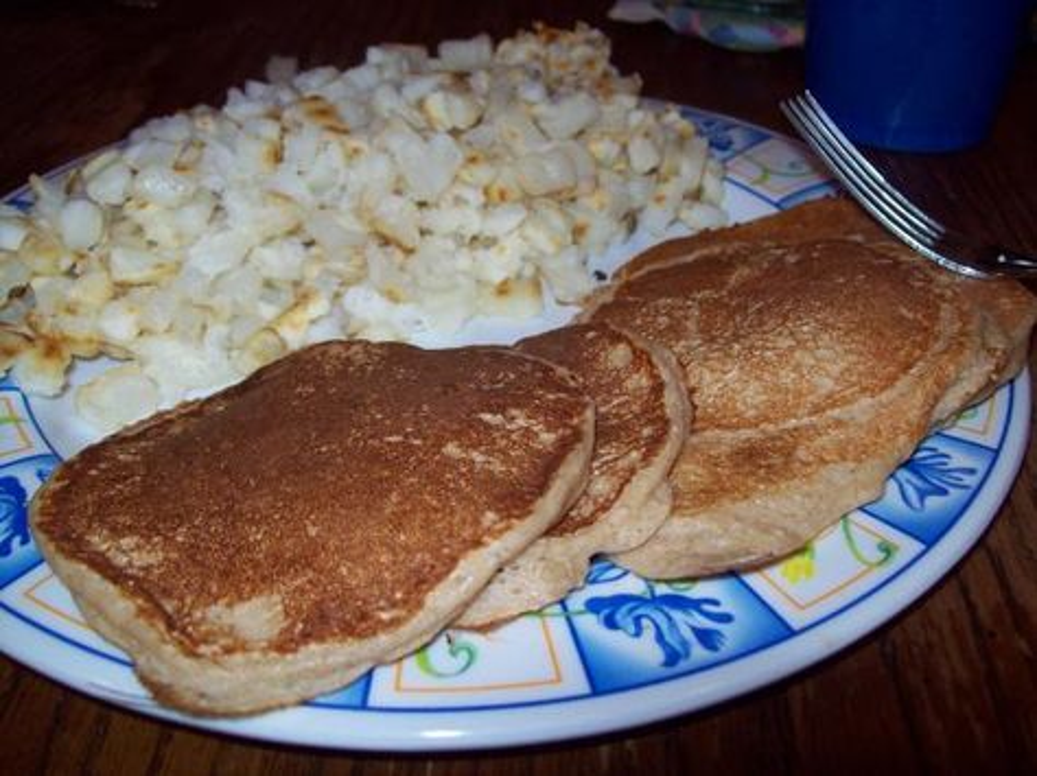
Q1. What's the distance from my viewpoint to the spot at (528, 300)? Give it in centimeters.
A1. about 45.6 centimeters

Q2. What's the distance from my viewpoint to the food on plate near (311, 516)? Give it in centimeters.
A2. about 33.4 centimeters

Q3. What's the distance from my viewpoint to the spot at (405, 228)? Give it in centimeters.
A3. about 45.8 centimeters

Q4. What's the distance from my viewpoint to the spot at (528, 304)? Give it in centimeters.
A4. about 45.6 centimeters

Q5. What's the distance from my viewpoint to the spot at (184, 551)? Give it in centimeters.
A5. about 33.5 centimeters

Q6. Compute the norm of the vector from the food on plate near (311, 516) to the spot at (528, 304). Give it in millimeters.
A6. about 142 millimeters

